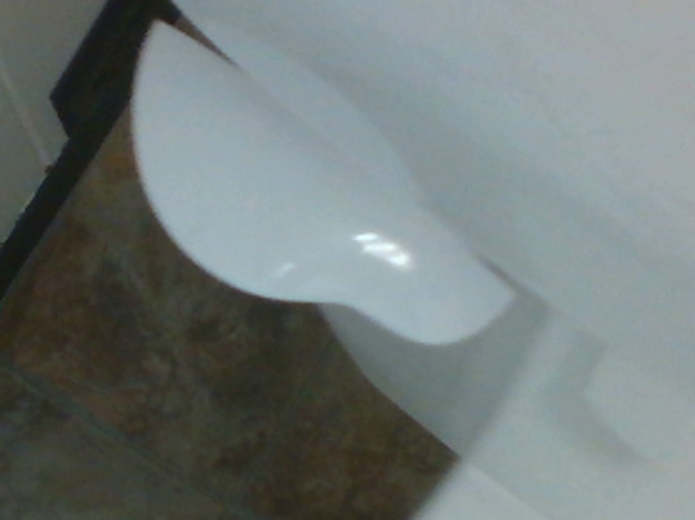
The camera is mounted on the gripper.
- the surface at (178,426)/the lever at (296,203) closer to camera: The lever at (296,203)
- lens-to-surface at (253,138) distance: 25 cm
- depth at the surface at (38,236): 85 cm
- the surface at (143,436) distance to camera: 87 cm
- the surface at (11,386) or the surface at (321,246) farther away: The surface at (11,386)
